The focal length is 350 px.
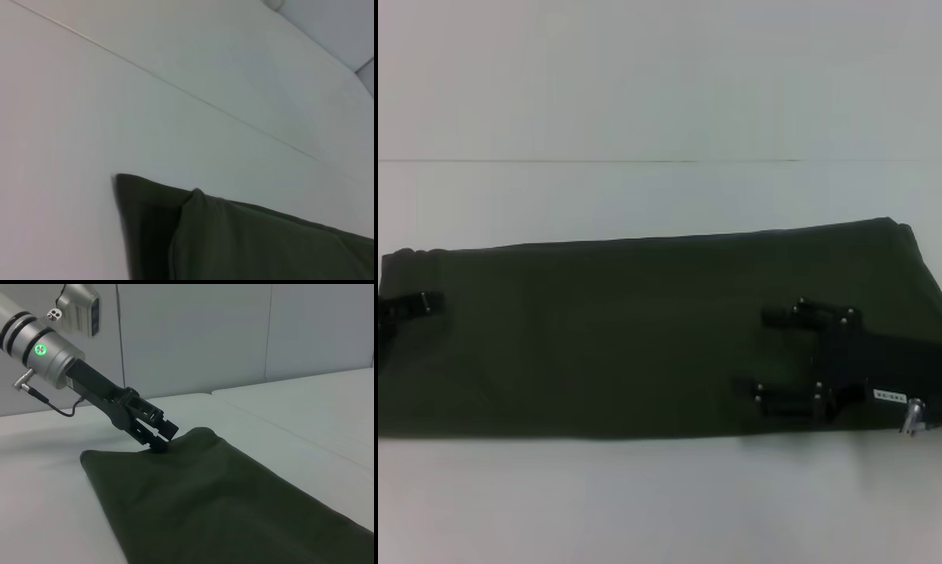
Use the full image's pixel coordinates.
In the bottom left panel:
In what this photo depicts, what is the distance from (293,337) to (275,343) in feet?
0.197

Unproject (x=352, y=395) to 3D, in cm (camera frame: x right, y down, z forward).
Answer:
(37.6, -6.8, 83.0)

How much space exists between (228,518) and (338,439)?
30.0 cm

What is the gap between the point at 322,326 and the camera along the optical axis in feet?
3.250

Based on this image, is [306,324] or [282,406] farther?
[306,324]

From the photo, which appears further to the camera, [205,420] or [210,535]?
[205,420]

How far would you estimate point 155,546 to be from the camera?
1.075 feet

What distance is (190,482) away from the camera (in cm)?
43.4

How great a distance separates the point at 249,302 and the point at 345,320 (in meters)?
0.331

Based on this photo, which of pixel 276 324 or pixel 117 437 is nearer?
pixel 117 437

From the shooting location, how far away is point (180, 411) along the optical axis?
0.735 metres

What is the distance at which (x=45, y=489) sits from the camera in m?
0.441

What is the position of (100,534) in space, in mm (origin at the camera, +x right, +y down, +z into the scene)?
(-91, 110, 361)

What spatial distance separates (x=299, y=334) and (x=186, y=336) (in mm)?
337

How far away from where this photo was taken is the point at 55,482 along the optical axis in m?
0.459

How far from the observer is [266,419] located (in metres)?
0.681

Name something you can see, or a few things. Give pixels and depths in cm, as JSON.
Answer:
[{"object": "shirt", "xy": [233, 500], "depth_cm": 39.7}]

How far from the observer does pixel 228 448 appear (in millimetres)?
528
